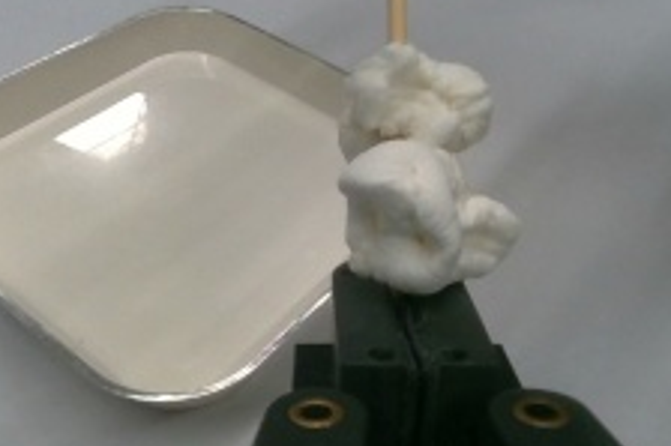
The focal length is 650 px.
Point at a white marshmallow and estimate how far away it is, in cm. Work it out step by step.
Position in the image: (417, 100)
Opposite edges: (347, 100), (488, 96)
Apparent size = √((488 - 347)² + (100 - 96)²) = 141 px
True size ≈ 2.4 cm
Depth = focal length × true size / apparent size = 650 × 2.4 / 141 = 11.1 cm
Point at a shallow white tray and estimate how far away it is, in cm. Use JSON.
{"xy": [118, 181], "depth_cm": 22.9}
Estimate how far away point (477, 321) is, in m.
0.089
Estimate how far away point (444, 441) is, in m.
0.079
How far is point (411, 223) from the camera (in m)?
0.091
